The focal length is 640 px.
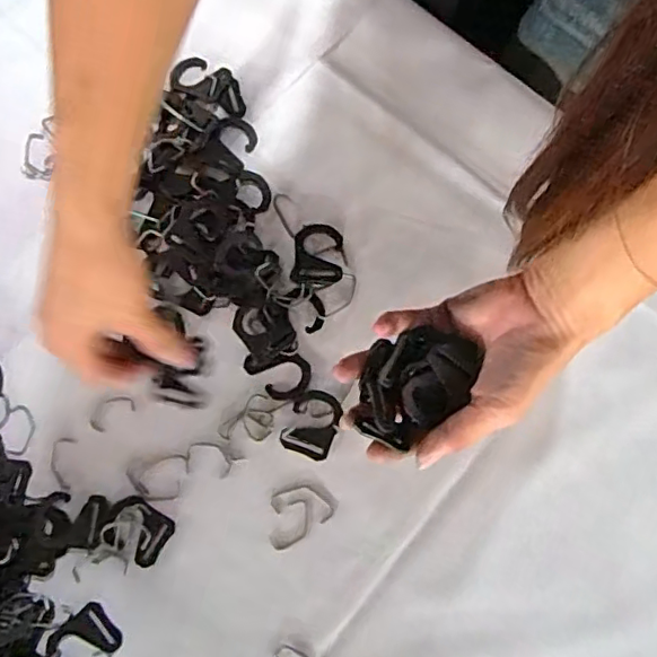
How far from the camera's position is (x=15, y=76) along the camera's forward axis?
1.648ft

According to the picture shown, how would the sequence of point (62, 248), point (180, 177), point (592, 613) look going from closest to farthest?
point (62, 248) → point (592, 613) → point (180, 177)

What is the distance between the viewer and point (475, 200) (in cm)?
45.6

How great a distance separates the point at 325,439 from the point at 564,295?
181 mm

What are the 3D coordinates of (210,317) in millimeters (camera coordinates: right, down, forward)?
(-83, -8, 451)

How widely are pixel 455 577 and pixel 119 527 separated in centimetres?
22.1

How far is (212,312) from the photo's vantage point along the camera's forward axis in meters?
0.452

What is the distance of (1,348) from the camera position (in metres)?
0.450

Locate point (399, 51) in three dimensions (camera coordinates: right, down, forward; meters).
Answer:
(0.055, -0.217, 0.502)

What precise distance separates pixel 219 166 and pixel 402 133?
0.139m

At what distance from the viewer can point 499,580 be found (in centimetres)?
40.8

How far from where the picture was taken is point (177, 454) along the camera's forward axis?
430mm

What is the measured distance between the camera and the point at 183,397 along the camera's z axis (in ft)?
1.327

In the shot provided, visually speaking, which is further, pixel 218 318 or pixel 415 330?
pixel 218 318

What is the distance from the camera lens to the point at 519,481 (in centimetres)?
42.3

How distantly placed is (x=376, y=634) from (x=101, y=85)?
1.152 feet

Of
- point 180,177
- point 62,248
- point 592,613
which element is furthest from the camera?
point 180,177

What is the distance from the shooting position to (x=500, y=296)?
1.175ft

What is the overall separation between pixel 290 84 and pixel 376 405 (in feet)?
0.907

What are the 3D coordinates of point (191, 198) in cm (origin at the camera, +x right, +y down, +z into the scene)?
(-10.0, -9.5, 46.7)

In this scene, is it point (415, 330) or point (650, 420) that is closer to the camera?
point (415, 330)

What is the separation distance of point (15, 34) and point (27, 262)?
19.1 cm

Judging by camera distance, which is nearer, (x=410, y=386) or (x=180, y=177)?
(x=410, y=386)
